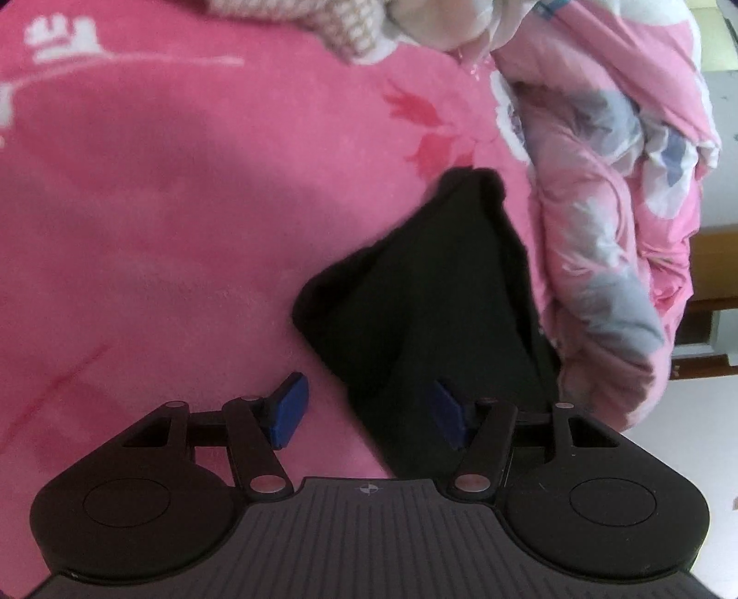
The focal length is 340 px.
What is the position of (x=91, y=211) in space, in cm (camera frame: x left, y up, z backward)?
(10.2, 3.4, -9.4)

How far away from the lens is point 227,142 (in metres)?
0.138

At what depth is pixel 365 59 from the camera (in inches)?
7.64

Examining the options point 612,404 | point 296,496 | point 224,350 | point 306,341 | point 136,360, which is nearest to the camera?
point 296,496

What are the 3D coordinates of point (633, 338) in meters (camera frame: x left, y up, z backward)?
(-0.336, -0.044, -0.338)

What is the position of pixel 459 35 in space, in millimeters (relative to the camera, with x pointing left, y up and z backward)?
(-77, 226, -216)

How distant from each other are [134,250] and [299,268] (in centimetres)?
7.9

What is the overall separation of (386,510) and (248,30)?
0.221 metres

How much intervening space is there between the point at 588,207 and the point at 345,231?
383 millimetres

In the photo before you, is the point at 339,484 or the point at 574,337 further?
the point at 574,337

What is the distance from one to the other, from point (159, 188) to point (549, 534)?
0.161m

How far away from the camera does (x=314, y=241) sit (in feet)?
0.564

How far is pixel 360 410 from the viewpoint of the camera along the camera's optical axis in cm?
18.3

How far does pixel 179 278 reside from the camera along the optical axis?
0.399 feet

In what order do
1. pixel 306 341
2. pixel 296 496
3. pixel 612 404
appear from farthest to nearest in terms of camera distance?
pixel 612 404
pixel 306 341
pixel 296 496

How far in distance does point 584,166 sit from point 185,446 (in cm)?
54.7

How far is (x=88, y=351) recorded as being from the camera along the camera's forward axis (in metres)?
0.091

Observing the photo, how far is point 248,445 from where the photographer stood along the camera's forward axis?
7.3 cm

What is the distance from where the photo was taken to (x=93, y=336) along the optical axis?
0.094 m

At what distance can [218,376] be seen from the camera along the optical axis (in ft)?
0.427

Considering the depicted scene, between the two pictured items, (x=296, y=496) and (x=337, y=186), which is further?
(x=337, y=186)

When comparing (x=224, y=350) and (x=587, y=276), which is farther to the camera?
(x=587, y=276)
